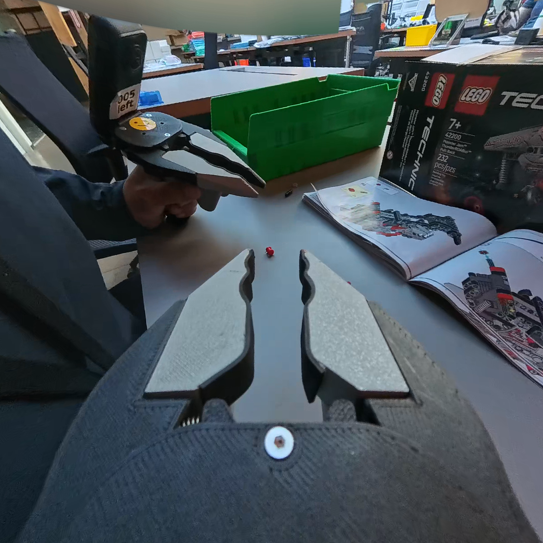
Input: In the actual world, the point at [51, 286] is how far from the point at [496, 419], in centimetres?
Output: 30.1 cm.
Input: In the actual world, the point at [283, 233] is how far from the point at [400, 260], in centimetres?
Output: 13.9 cm.
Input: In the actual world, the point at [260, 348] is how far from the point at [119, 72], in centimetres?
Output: 26.9 cm.
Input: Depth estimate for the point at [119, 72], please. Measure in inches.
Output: 8.7 in.
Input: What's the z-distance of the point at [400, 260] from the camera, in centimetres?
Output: 23.0 cm.
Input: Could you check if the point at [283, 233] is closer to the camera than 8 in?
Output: Nope.
